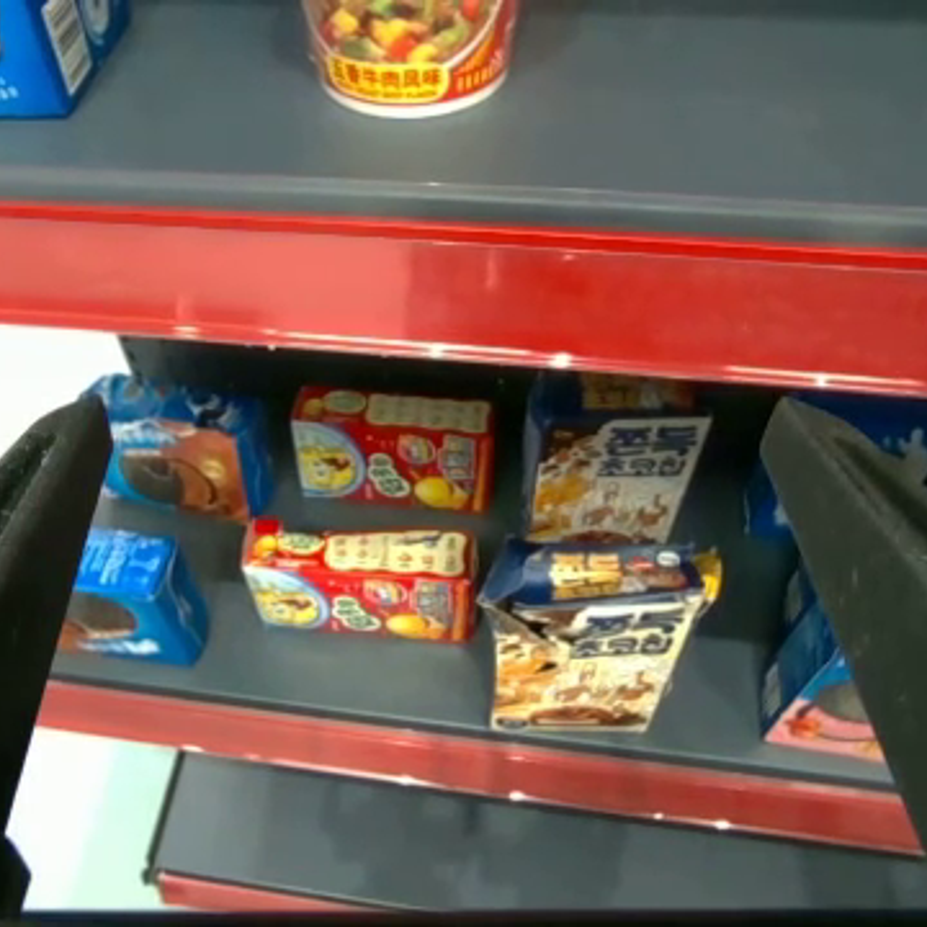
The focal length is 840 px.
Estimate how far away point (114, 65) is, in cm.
29.6
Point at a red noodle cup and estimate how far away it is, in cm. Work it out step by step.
Pixel: (408, 52)
Opposite edges: (315, 59), (508, 59)
Apparent span = 508 - 315 = 193 px
True span ≈ 6.0 cm
Depth = focal length × true span / apparent span = 840 × 6.0 / 193 = 26.1 cm
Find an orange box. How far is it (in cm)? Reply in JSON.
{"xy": [338, 580], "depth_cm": 53.2}
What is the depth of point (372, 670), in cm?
56.7
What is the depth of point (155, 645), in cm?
55.8
